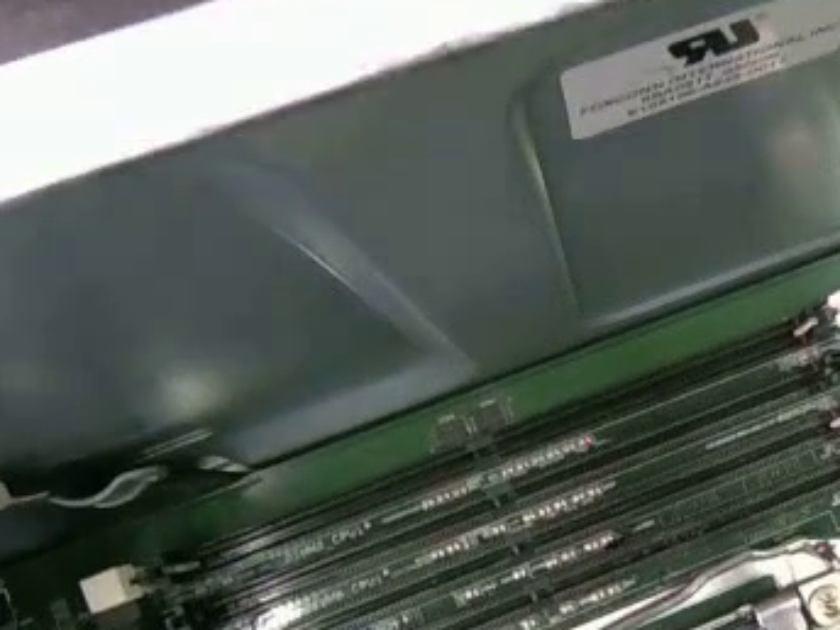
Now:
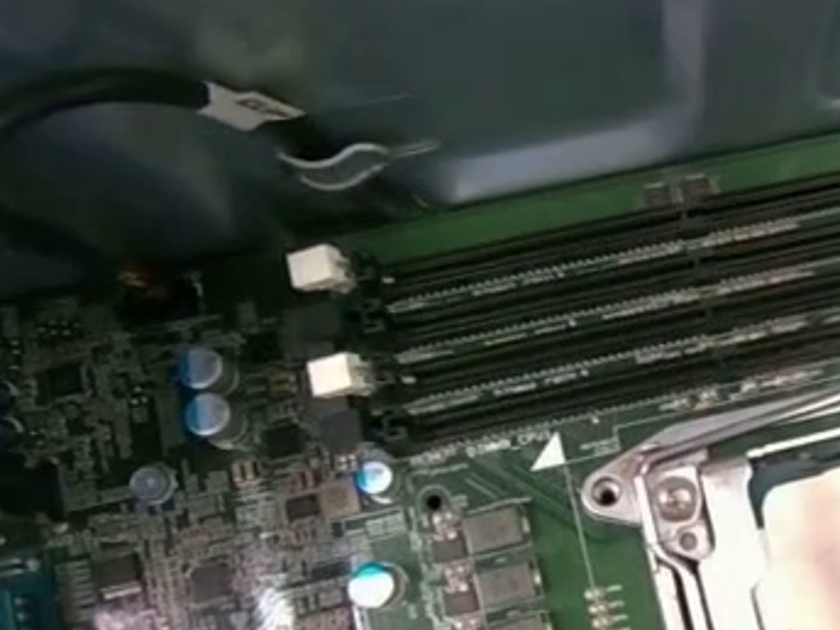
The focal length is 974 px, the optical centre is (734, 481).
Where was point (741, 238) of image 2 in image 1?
[538, 465]
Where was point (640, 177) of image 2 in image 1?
[434, 409]
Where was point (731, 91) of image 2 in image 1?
[497, 343]
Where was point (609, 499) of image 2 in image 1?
out of view
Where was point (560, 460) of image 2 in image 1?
out of view
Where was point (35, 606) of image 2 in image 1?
out of view
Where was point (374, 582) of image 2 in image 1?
out of view
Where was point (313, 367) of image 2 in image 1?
out of view
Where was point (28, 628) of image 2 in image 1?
out of view
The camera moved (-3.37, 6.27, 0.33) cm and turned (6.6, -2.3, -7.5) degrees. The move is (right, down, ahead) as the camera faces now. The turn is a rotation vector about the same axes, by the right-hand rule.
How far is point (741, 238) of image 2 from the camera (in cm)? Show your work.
In image 1: (538, 465)
Lens distortion: small
Corrected for the turn = (538, 465) rotated by (-6.6, 2.3, 7.5) degrees = (574, 554)
Parallax in y = 554 - 238 = 316 px
Pixels from centre = 554 - 481 = 73 px
Depth = (focal length · move down - pixels from centre · move ahead) / parallax = (974 · 6.27 - 73 · 0.33) / 316 = (6106.98 - 24.09) / 316 = 6082.89 / 316 = 19.2 cm
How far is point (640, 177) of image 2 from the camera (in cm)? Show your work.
In image 1: (434, 409)
Lens distortion: small
Corrected for the turn = (434, 409) rotated by (-6.6, 2.3, 7.5) degrees = (482, 486)
Parallax in y = 486 - 177 = 309 px
Pixels from centre = 486 - 481 = 5 px
Depth = (focal length · move down - pixels from centre · move ahead) / parallax = (974 · 6.27 - 5 · 0.33) / 309 = (6106.98 - 1.65) / 309 = 6105.33 / 309 = 19.8 cm
